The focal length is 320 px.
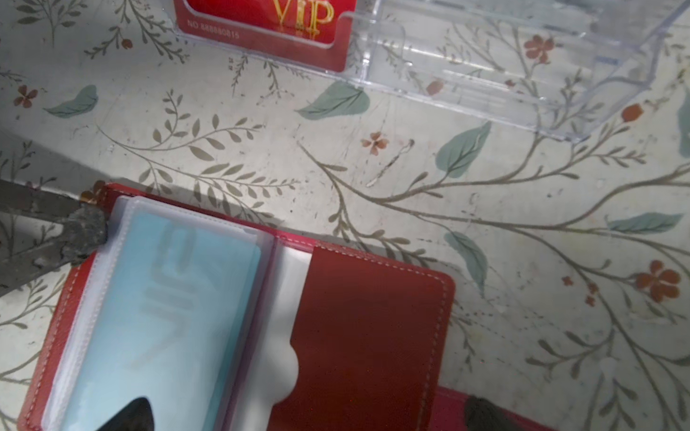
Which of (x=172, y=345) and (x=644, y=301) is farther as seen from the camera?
(x=644, y=301)

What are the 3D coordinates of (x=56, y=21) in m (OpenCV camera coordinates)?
(-0.154, -0.097, 0.159)

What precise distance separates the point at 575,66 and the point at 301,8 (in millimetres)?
126

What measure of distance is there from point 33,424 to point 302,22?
0.651 feet

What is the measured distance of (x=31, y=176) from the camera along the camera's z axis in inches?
5.54

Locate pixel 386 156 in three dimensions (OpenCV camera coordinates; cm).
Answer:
(1.8, -2.4, 14.9)

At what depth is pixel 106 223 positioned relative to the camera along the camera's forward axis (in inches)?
5.00

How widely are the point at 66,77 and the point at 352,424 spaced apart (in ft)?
0.673

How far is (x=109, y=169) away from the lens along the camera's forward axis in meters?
0.143

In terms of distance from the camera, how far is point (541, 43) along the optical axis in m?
0.163

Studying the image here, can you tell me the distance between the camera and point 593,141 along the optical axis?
0.504 ft

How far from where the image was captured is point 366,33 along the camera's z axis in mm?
161

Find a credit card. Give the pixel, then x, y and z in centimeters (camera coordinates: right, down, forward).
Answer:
[163,326], at (-7.1, 4.0, 11.4)

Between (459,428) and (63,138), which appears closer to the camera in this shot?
(459,428)

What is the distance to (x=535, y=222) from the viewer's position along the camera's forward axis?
145mm

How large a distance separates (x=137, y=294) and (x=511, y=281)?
0.152 meters

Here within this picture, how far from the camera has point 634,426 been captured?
12.9cm
